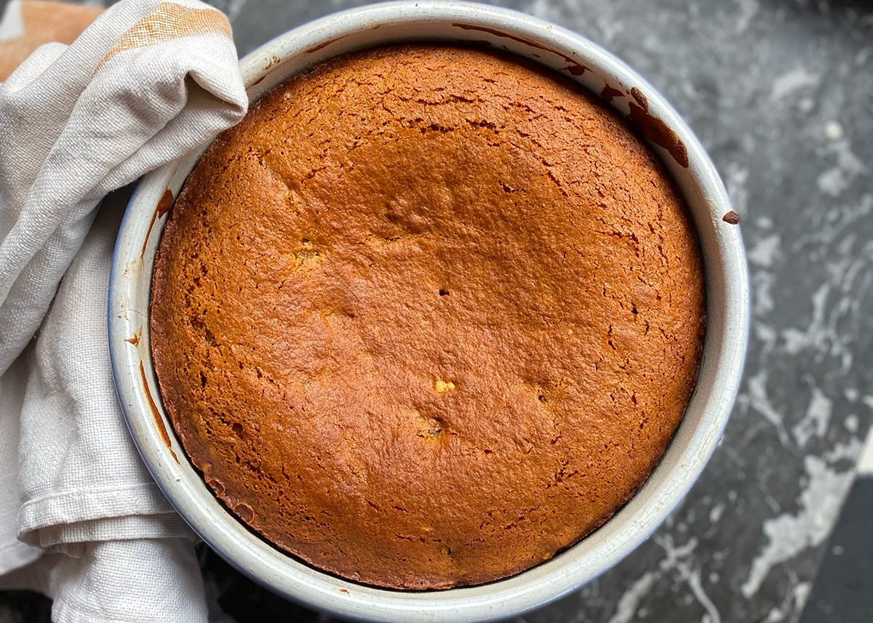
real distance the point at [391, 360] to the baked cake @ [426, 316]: 0.021 meters
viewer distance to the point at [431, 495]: 0.388 meters
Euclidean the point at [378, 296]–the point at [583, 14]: 0.215 meters
